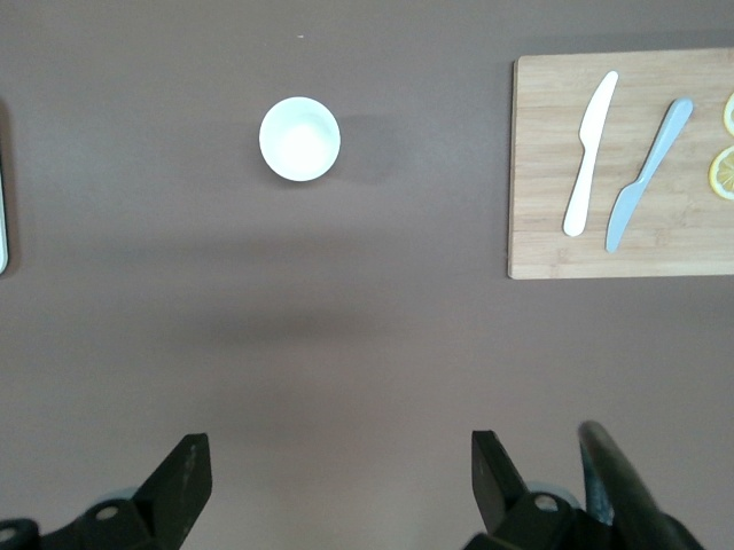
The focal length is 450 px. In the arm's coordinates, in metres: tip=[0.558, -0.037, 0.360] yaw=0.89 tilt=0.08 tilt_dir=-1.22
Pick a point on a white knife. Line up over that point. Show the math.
White knife: pixel (592, 125)
Where the gripper would land: (370, 271)
Offset right in the picture ≈ 0.237 m
Offset up in the picture ≈ 0.159 m
Picture right, in the arm's axes = (cos(yaw), sin(yaw)) = (cos(0.89), sin(0.89)) = (0.629, 0.777)
Picture up, in the arm's axes = (-sin(yaw), cos(yaw)) = (-0.777, 0.629)
Move = offset right × picture right + offset up × picture up = 0.237 × (0.629, 0.777) + 0.159 × (-0.777, 0.629) = (0.026, 0.284) m
Target = tip + move = (0.558, -0.037) + (0.026, 0.284) = (0.584, 0.247) m
Length of the move = √(0.026² + 0.284²) = 0.285 m
Lined up already (within 0.02 m)? 0.285 ≥ 0.02, so no
